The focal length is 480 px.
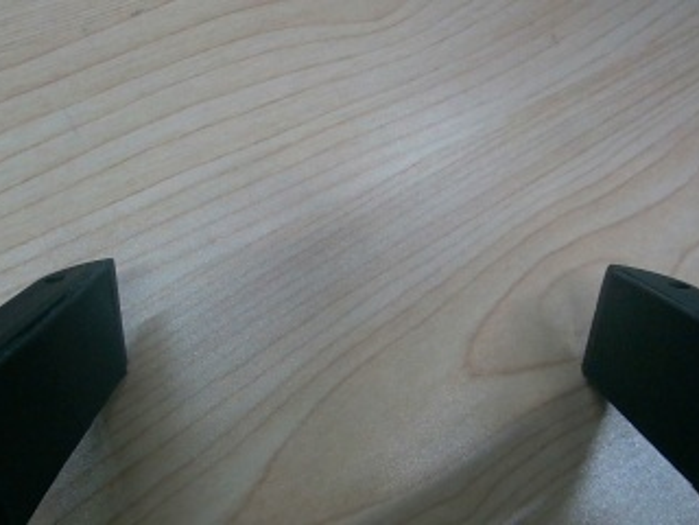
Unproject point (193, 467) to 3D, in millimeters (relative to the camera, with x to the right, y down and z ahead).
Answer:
(-30, 39, 89)

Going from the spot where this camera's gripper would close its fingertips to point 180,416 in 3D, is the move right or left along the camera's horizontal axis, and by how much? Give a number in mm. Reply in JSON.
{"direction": "left", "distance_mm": 34}

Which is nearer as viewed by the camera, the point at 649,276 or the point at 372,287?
the point at 649,276

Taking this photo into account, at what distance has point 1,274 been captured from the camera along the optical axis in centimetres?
10.1

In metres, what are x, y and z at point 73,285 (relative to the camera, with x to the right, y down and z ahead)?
(-0.043, 0.004, 0.070)

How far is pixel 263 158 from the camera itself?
120 millimetres

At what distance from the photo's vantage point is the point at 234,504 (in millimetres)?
87

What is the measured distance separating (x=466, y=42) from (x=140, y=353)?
0.123 meters

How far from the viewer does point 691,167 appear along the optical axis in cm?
12.8

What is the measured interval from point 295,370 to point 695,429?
6.6 cm

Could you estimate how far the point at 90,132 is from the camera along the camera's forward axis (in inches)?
4.70

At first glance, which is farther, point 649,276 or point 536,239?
point 536,239

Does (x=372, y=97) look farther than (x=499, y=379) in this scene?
Yes

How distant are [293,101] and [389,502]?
99 millimetres

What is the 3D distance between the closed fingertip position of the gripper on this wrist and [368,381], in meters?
0.023

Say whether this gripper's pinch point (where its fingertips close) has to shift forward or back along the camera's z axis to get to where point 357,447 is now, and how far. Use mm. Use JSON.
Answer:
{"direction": "back", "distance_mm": 21}

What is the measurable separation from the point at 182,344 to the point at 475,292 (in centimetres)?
6.5

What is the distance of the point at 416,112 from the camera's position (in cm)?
13.0

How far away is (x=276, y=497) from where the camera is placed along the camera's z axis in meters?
0.088

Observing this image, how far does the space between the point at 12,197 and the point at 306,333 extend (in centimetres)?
8.1

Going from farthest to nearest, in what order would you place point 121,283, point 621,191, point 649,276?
point 621,191
point 121,283
point 649,276

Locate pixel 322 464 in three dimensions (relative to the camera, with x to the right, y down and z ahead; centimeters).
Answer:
(-0.5, 3.9, 9.1)

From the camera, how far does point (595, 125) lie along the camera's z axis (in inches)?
5.19

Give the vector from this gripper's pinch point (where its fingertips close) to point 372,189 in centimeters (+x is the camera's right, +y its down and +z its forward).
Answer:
(0.5, -2.6, 0.5)

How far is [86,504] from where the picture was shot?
8.4 centimetres

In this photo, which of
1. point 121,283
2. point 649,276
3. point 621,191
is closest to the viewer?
point 649,276
